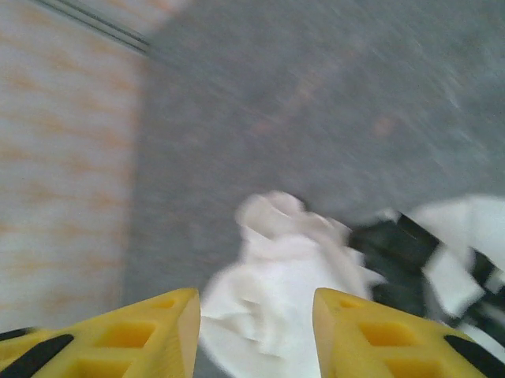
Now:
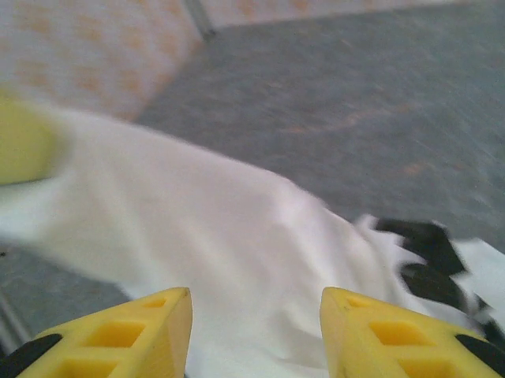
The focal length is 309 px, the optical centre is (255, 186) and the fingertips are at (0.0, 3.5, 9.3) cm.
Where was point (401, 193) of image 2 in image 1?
[382, 160]
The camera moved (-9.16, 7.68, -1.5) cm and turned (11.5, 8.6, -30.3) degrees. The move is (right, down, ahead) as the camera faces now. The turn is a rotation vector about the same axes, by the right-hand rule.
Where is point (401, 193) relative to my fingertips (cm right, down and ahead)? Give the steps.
In image 1: (382, 160)
Lens distortion: small
With the camera's turn undone = (382, 160) rotated by (-11.5, -8.6, 30.3) degrees = (315, 274)
Parallax in x = 315 - 401 = -86 px
Pixels from centre = 315 - 255 = 60 px
Depth = (focal length * move right - pixels from centre * move ahead) / parallax = (309 * (-9.16) - 60 * (-1.5)) / (-86) = (-2830.44 - (-90)) / (-86) = -2740.44 / (-86) = 31.9 cm
Right of the camera = (x - centre x) * depth / focal length = (401 - 255) * 31.9 / 309 = 15.1 cm
Down from the camera = (y - centre y) * depth / focal length = (193 - 186) * 31.9 / 309 = 0.7 cm
From the fingertips = (right, down, depth) - fingertips = (15.1, 0.7, 31.9) - (0.0, 3.5, 9.3) = (15.1, -2.8, 22.6) cm
Is that point where the fingertips would close? no
